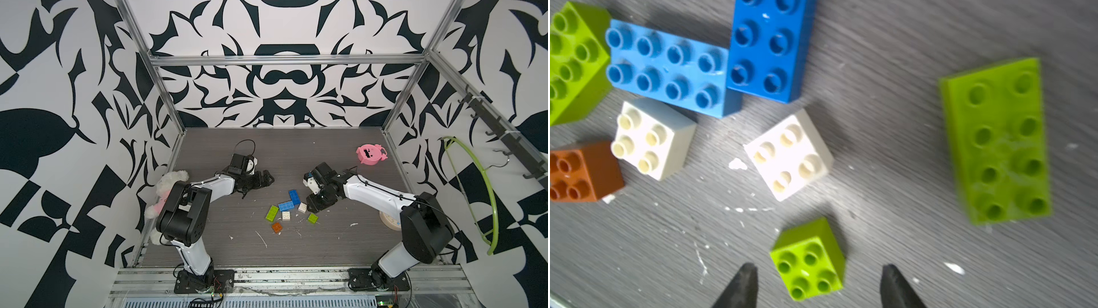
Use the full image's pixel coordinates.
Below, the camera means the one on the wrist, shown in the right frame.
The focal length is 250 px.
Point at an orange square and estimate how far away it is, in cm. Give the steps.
Pixel: (581, 171)
Edge pixels: (576, 148), (586, 202)
Size in the image = √((586 − 576)² + (202 − 148)²) = 55 px
True size ≈ 3.1 cm
Depth = focal length × true size / size in the image = 250 × 3.1 / 55 = 14.1 cm
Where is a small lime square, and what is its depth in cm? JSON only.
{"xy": [809, 257], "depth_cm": 13.0}
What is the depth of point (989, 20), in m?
0.109
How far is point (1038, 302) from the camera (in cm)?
13.3
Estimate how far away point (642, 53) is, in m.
0.118
